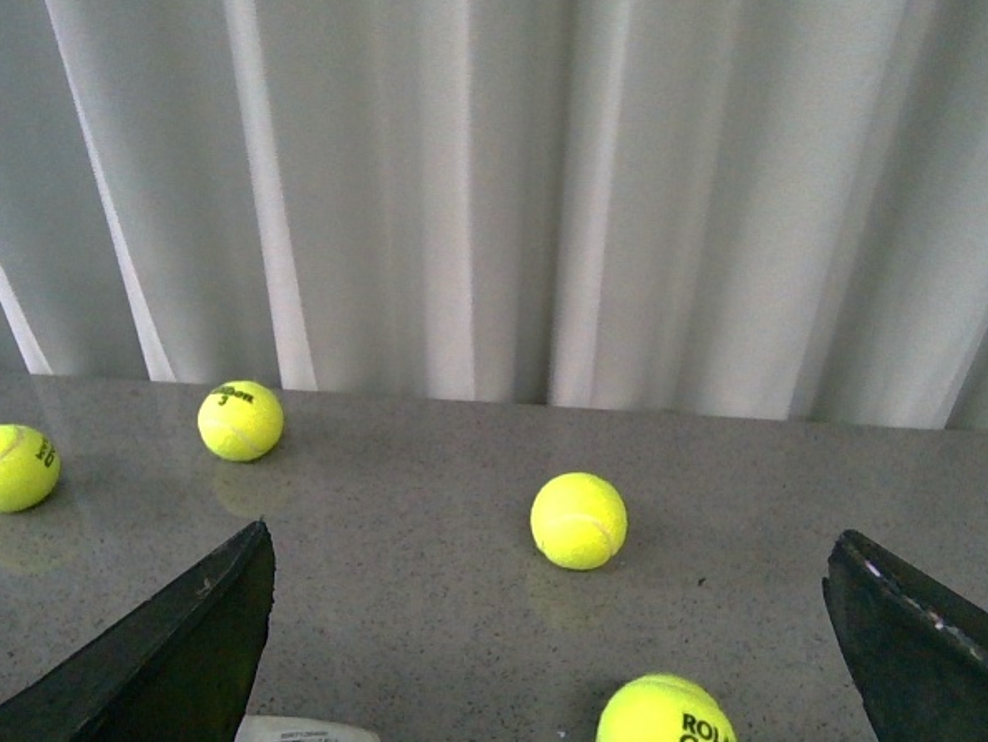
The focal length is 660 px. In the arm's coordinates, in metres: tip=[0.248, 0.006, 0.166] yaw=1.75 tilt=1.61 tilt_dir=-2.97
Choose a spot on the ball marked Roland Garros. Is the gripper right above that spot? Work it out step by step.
Ball marked Roland Garros: at (667, 731)
Going straight down, the gripper lands: below the picture
Error right in the picture ≈ 0.071 m
Error up in the picture ≈ 0.113 m
Picture right, in the arm's axes = (cos(yaw), sin(yaw)) = (cos(1.75), sin(1.75)) = (-0.178, 0.984)
Picture up, in the arm's axes = (-sin(yaw), cos(yaw)) = (-0.984, -0.178)
Move = error right · picture right + error up · picture up = 0.071 · (-0.178, 0.984) + 0.113 · (-0.984, -0.178) = (-0.124, 0.050) m
Target = tip + move = (0.248, 0.006) + (-0.124, 0.050) = (0.124, 0.056) m
Distance to move = √((-0.124)² + 0.050²) = 0.134 m
Lined up (within 0.02 m)? 0.134 ≥ 0.02, so no
